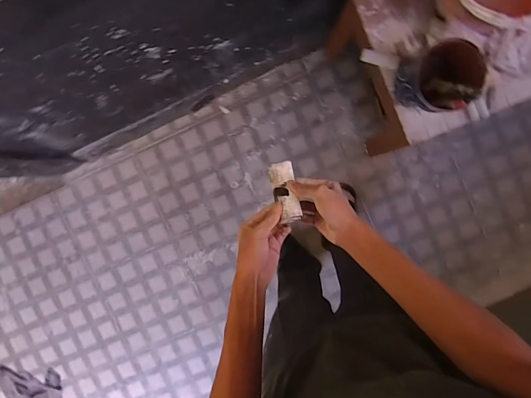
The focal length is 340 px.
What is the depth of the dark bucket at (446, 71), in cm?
83.9
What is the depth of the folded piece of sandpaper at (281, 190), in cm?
54.4
